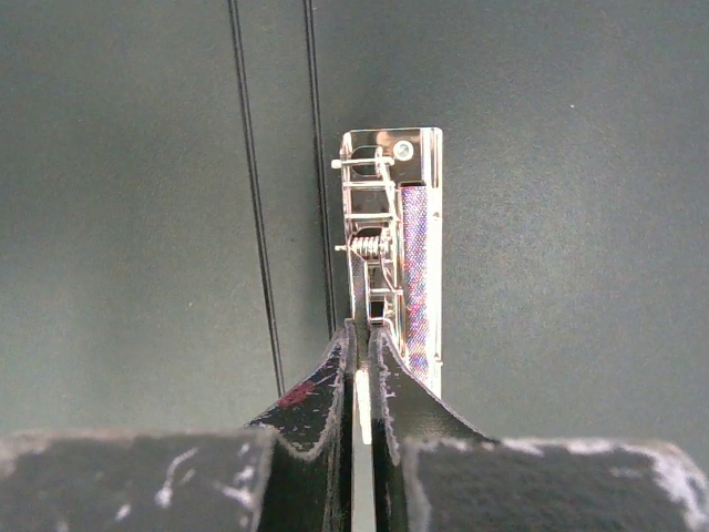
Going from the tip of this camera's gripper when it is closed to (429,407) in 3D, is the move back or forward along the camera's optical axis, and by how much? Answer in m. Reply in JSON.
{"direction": "back", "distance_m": 0.064}

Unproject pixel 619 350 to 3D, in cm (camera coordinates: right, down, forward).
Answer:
(9.2, 2.9, 16.0)

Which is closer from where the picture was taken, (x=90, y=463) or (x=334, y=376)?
(x=90, y=463)

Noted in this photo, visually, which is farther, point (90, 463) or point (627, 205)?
point (627, 205)

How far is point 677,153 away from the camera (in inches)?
5.41

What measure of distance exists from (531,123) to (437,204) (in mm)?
37

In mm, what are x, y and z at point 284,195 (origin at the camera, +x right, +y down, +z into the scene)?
(-21, -21, 147)

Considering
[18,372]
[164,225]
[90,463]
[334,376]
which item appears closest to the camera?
[90,463]

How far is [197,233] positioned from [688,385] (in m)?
0.177

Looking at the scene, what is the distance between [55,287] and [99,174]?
0.139 feet

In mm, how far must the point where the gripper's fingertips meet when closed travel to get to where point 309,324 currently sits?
22

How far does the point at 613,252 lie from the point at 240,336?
125mm

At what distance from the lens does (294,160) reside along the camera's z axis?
0.470 ft

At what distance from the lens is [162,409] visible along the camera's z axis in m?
0.175

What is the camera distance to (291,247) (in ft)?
0.500

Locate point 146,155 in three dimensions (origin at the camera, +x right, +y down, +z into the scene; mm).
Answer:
(-61, -33, 145)

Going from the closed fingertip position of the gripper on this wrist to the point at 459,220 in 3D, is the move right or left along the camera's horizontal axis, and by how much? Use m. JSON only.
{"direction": "right", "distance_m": 0.029}

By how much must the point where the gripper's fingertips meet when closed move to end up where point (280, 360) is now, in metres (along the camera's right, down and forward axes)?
(-0.029, 0.011, 0.018)

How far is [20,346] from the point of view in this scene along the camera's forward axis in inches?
6.63

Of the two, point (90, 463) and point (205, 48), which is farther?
point (205, 48)

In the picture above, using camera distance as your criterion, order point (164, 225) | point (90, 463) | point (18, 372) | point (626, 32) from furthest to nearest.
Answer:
point (18, 372) > point (164, 225) > point (626, 32) > point (90, 463)

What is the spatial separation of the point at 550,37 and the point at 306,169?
78 mm

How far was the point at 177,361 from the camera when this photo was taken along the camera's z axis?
0.552 feet

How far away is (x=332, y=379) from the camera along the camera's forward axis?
9.9cm

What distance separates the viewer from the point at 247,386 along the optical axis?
171mm

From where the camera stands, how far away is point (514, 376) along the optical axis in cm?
16.5

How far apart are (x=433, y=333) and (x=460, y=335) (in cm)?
1.9
